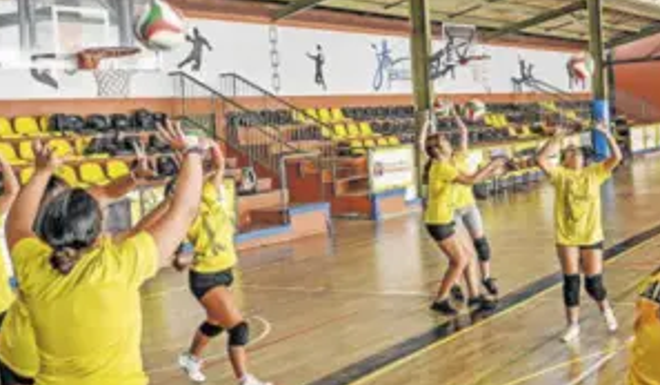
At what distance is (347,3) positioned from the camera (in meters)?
21.6

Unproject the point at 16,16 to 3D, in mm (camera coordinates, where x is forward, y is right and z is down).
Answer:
(10066, -3472, -1981)

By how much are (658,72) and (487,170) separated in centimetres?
3036

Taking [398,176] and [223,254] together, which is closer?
[223,254]

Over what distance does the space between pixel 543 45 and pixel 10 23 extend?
24388mm

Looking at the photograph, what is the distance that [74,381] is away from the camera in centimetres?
264

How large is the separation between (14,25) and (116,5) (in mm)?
1419

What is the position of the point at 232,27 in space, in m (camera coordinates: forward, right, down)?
(18.91, -2.09, -3.60)

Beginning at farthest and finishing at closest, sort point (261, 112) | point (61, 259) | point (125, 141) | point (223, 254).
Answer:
point (261, 112) → point (125, 141) → point (223, 254) → point (61, 259)

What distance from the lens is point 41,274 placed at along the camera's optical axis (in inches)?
106

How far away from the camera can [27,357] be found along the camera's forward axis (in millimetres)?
3892

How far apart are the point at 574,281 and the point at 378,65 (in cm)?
1733

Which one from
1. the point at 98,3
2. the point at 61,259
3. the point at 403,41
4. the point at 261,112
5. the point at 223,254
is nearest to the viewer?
the point at 61,259

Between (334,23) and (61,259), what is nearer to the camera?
(61,259)

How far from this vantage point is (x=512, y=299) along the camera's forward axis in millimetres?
8249

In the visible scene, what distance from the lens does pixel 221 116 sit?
1824 centimetres

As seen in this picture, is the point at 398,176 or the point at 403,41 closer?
the point at 398,176

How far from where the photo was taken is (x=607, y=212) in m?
14.3

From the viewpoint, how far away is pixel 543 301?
8.02 m

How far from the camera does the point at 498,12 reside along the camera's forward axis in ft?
84.4

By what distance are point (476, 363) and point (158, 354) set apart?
8.91ft

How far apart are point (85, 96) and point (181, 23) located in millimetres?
9127

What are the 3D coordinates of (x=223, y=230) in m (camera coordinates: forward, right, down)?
(5.76, -0.69, 0.25)
